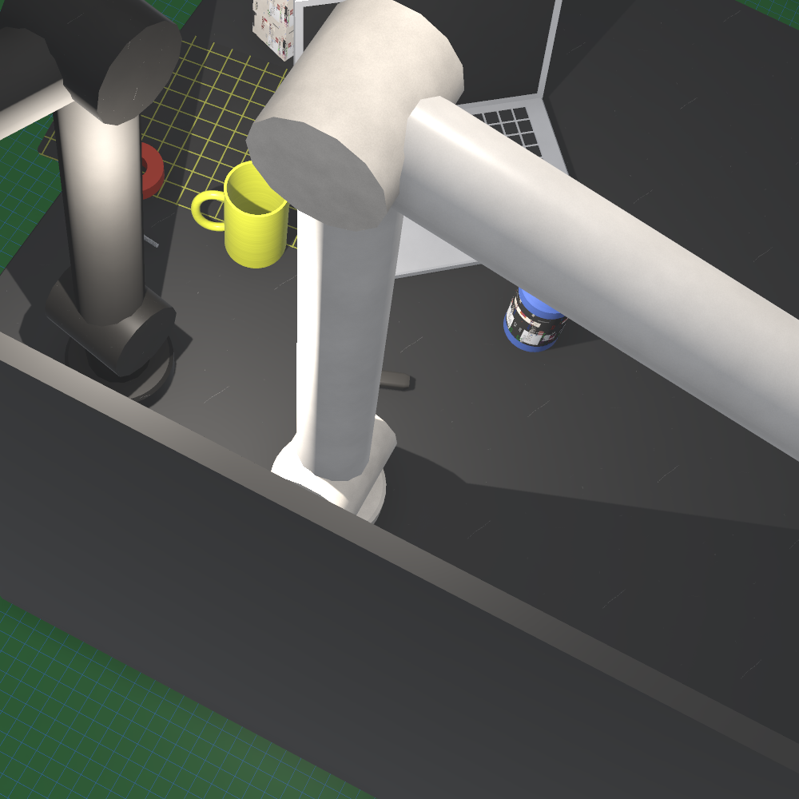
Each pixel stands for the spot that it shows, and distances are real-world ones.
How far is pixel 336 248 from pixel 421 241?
66.8 cm

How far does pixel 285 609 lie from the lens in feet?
4.02

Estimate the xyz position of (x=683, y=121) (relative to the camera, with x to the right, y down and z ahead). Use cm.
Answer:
(36.2, -35.4, 162.8)

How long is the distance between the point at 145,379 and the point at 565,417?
1.539 ft

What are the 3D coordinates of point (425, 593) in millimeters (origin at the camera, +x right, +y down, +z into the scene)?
(20, 147, 973)

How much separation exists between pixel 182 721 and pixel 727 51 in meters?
1.28

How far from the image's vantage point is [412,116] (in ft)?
2.41

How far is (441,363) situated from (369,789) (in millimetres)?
822

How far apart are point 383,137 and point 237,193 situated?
2.442 ft

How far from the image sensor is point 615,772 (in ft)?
3.83

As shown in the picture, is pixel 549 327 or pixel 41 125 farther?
pixel 41 125

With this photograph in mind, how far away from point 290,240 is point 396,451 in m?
0.29

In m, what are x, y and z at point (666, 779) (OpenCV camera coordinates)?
(0.231, 0.329, 1.106)

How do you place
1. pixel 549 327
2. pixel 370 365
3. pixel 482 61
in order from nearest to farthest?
pixel 370 365 < pixel 549 327 < pixel 482 61

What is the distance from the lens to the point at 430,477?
4.596ft

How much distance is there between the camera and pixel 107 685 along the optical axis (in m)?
2.03

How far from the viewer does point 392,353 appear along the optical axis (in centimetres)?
145.4

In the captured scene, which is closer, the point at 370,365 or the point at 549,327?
the point at 370,365

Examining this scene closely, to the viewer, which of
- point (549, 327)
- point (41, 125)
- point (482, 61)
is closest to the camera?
point (549, 327)

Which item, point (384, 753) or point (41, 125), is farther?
point (41, 125)

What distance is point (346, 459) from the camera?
3.898 ft

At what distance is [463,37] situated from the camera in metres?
1.49

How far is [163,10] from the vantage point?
254.6 cm
